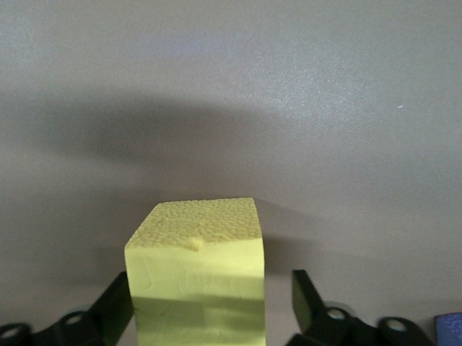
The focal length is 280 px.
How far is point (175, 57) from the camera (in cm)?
14.9
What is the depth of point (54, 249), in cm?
17.4
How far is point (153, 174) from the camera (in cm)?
16.3
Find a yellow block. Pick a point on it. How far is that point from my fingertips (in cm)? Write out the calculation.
Where the fingertips would meet: at (214, 275), depth ~ 16.4 cm
Yellow block: at (195, 261), depth ~ 10.9 cm
Ahead = object depth - fingertip depth = 10.9 - 16.4 = -5.5 cm
Right of the fingertips ~ -0.4 cm
Down from the fingertips ~ -2.6 cm
Straight-line distance = sqrt(ahead**2 + right**2 + down**2) = sqrt((-5.5)**2 + (-0.4)**2 + (-2.6)**2) = 6.1 cm
